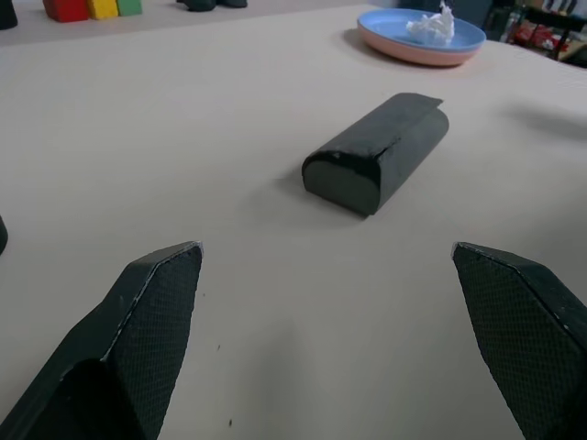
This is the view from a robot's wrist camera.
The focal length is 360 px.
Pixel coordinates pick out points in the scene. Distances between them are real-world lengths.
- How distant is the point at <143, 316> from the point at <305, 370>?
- Around 10.3 cm, point to point.
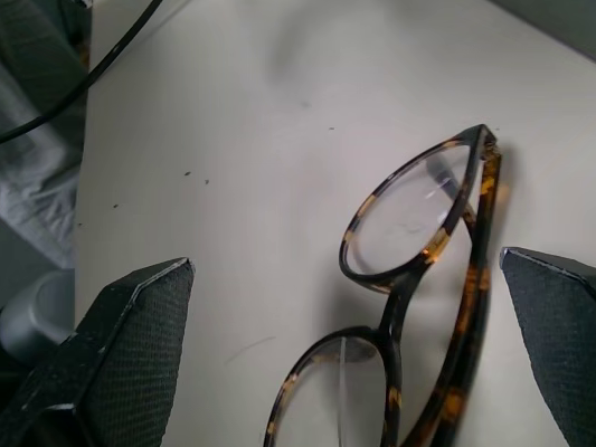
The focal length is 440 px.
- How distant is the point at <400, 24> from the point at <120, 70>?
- Around 19.2 cm, point to point.
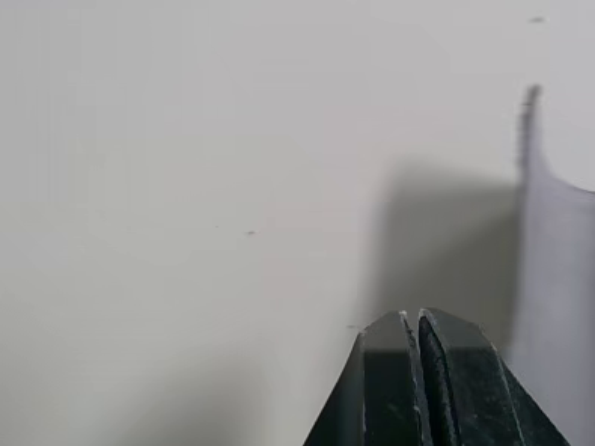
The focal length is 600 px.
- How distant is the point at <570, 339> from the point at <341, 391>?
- Around 9.7 cm, point to point.
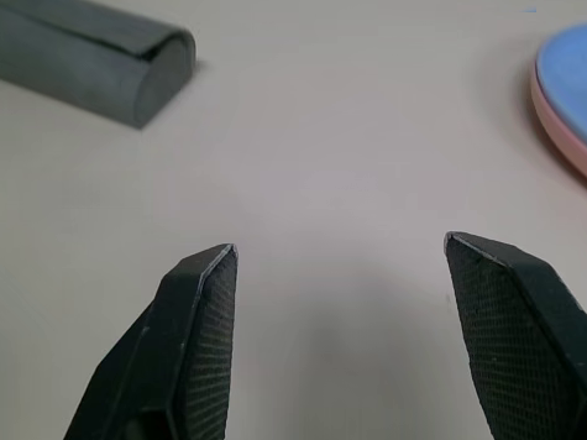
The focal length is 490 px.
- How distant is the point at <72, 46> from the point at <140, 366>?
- Around 23.0 cm, point to point.
